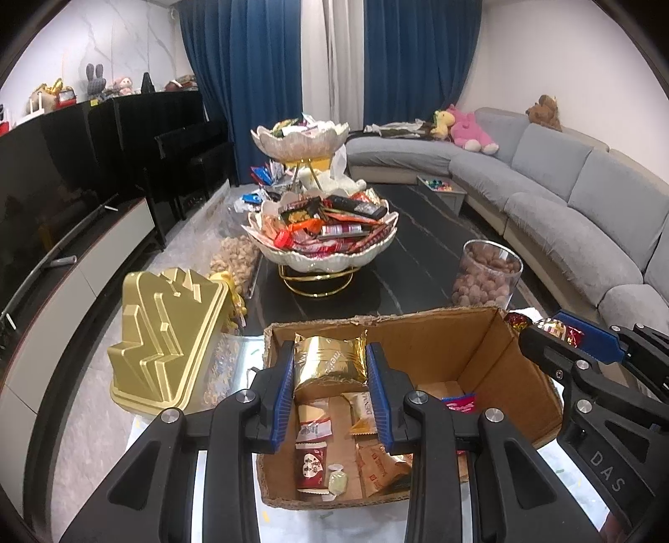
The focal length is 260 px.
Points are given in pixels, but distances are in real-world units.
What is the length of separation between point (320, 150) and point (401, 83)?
230.4cm

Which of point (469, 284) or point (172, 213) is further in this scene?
point (172, 213)

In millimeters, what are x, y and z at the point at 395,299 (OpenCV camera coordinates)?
(116, 29, 456)

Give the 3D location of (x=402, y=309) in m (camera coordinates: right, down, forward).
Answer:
(0.122, 0.045, 0.435)

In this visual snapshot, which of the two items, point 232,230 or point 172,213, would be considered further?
point 172,213

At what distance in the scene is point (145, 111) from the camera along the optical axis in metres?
1.133

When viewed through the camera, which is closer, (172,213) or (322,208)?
(322,208)

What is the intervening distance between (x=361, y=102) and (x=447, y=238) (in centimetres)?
214.3

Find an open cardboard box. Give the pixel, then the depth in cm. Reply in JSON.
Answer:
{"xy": [518, 368], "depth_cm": 19.1}

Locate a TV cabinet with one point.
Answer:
[63, 272]

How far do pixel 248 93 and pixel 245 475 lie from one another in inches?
102.14

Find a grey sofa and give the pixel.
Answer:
(564, 201)

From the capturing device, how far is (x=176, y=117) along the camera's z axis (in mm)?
1547

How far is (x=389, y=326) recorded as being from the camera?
0.221 metres

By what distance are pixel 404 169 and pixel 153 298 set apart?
1.794 m

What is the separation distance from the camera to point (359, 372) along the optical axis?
0.353 feet

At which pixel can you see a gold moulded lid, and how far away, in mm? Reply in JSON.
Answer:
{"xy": [167, 334], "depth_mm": 223}

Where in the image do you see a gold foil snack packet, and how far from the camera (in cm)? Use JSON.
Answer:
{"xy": [328, 362], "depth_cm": 10.4}

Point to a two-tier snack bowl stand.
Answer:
(321, 255)

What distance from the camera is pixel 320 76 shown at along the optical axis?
1.751 metres

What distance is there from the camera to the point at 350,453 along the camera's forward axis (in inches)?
9.49

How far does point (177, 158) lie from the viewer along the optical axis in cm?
134.5

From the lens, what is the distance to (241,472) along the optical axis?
0.156 feet
